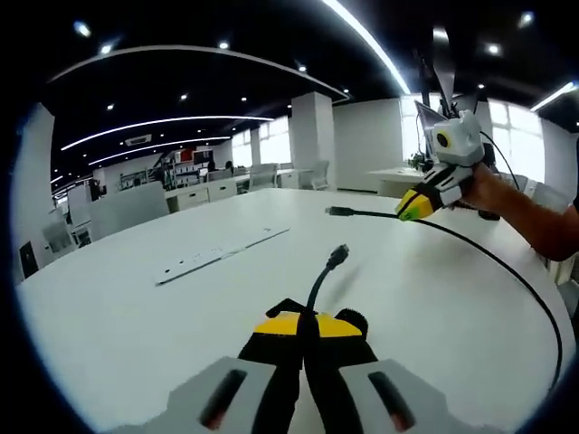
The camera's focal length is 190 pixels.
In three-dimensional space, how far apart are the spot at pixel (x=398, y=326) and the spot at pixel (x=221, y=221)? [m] about 0.517 meters
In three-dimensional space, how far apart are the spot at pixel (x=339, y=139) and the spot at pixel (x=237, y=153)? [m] about 3.378 meters
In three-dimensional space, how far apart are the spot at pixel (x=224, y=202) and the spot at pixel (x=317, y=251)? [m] about 0.638 meters
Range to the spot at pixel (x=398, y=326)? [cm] about 14.4 centimeters
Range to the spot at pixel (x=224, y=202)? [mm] about 810 millimeters
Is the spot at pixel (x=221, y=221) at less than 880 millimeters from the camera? yes
